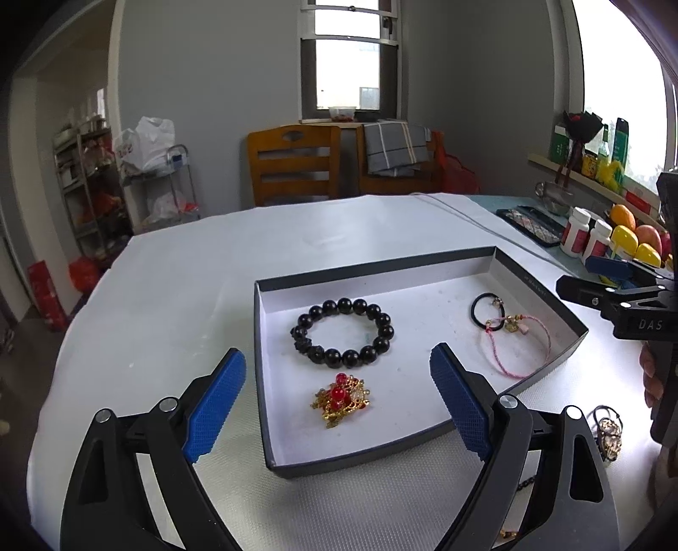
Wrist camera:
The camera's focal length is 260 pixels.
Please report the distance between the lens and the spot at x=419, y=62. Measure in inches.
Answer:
36.0 inches.
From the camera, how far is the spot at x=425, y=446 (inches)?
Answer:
Maybe 5.8 inches.
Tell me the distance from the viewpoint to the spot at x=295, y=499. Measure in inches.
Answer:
4.7 inches, roughly.
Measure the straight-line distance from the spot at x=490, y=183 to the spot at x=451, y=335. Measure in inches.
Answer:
I get 45.1 inches.
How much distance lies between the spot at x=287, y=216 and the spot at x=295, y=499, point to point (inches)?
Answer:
17.2 inches or so.
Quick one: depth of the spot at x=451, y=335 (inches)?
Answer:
Estimated at 9.0 inches.
